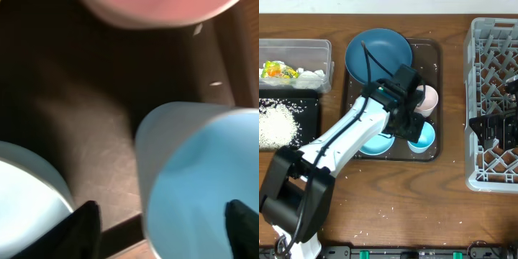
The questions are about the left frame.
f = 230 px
Gripper needs to go left or right to reach the light blue cup seen at (x=231, y=173)?

Easy: right.

How far must I push the gripper forward so the fingertips line up with the light blue cup seen at (x=231, y=173)?

The light blue cup seen at (x=231, y=173): 1.5 inches.

